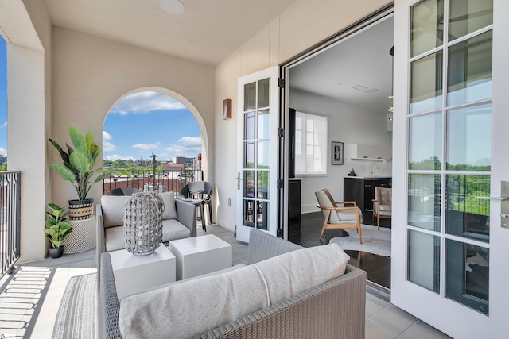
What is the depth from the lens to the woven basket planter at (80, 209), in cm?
320.1
